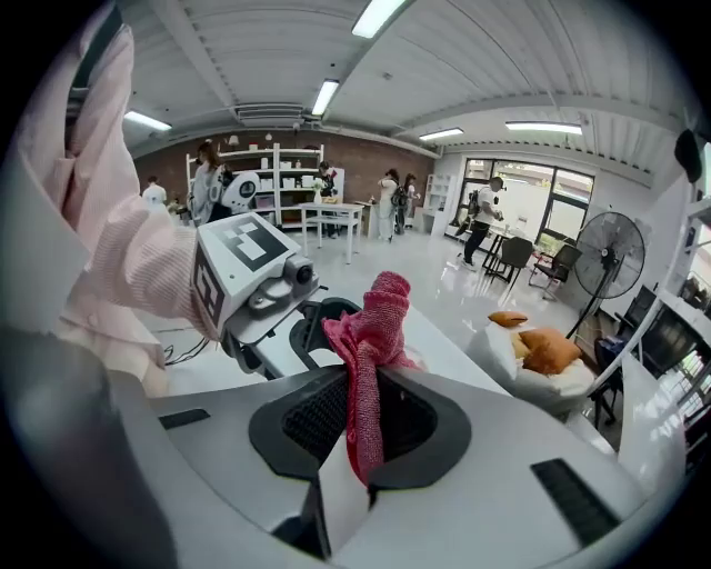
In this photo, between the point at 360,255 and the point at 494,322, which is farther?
the point at 360,255

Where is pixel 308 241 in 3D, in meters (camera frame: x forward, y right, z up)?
(2.814, -0.960, 0.678)

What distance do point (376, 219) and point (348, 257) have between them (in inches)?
61.28

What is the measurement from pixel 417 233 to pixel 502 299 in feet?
9.709

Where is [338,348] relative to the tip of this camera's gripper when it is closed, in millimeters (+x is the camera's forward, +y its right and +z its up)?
(-3, -9, 9)

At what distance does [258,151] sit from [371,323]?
3.887 meters

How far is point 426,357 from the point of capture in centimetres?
32.0

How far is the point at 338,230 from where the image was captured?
3.341 m

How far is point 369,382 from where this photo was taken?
0.311ft

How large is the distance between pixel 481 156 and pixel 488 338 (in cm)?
449.8

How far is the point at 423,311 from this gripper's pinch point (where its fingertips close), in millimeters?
1480

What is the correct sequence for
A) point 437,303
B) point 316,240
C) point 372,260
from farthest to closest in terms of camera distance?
1. point 316,240
2. point 372,260
3. point 437,303

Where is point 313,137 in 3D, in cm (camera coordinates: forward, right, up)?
(285.9, -105.3, 305.2)

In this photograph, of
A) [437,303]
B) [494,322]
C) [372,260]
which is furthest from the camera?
[372,260]

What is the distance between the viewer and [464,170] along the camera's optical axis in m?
3.612

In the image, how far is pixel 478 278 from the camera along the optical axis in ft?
7.209

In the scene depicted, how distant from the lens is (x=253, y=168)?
271.0 centimetres

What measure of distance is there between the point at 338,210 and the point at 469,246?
7.036 ft

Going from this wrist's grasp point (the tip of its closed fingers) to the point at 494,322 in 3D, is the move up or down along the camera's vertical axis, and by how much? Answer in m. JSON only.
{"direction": "down", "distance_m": 0.247}

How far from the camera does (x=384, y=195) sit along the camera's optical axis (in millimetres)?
2888

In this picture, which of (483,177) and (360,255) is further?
(483,177)

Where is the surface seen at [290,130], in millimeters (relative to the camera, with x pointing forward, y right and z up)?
(2586, -1485, 3060)

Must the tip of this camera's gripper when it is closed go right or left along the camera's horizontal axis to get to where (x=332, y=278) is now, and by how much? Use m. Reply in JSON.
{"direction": "left", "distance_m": 0.327}

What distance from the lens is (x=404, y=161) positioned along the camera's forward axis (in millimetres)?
3867

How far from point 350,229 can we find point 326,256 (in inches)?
21.92

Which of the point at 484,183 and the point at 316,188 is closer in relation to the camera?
the point at 316,188

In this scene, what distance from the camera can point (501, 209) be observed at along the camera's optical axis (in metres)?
3.015
